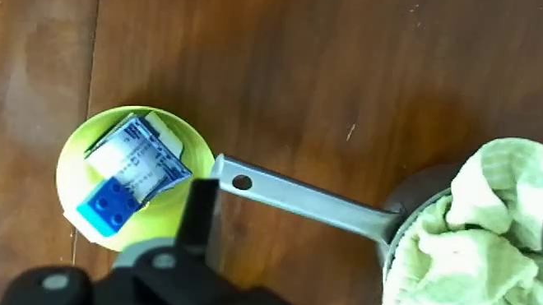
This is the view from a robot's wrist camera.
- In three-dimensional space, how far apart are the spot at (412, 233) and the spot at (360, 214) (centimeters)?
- The spot at (360, 214) lies at a distance from the spot at (412, 233) of about 4.2 cm.
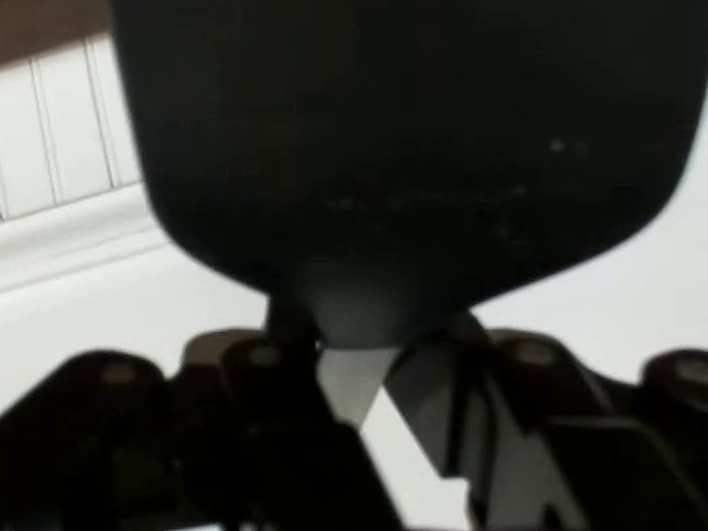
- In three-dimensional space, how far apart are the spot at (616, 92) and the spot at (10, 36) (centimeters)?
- The spot at (10, 36) lies at a distance from the spot at (616, 92) of about 62.1 cm.
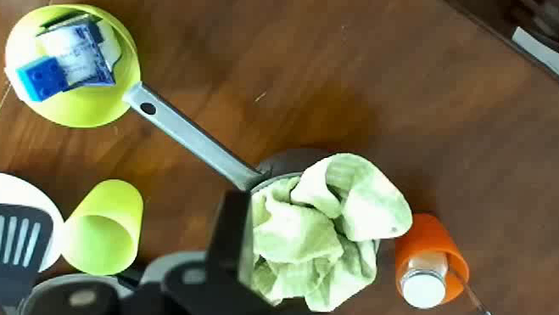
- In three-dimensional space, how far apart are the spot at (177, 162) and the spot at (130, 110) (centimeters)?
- The spot at (130, 110) lies at a distance from the spot at (177, 162) of about 7.6 cm.
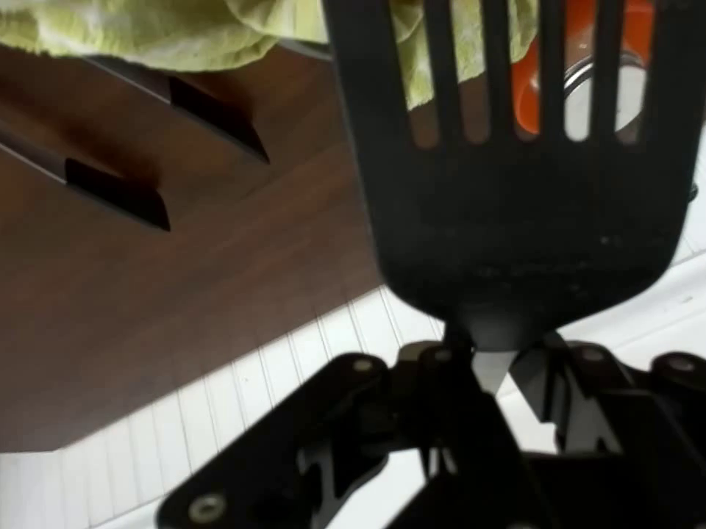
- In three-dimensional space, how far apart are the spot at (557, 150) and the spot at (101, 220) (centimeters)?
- The spot at (101, 220) lies at a distance from the spot at (557, 150) of about 34.7 cm.
